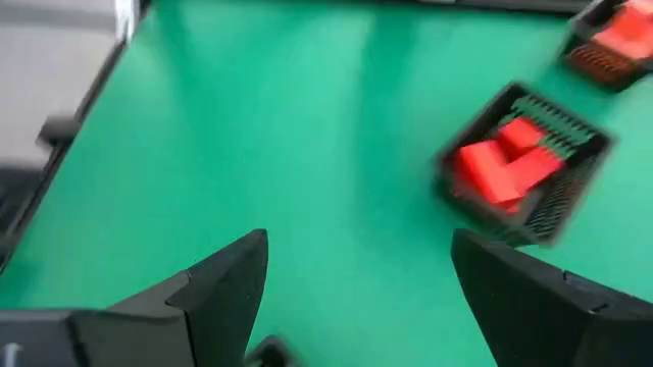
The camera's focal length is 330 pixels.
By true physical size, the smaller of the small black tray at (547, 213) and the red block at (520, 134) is the red block.
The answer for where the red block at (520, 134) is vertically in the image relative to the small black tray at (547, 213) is up.
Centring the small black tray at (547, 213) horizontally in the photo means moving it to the left.
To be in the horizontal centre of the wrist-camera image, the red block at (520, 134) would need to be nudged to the left.
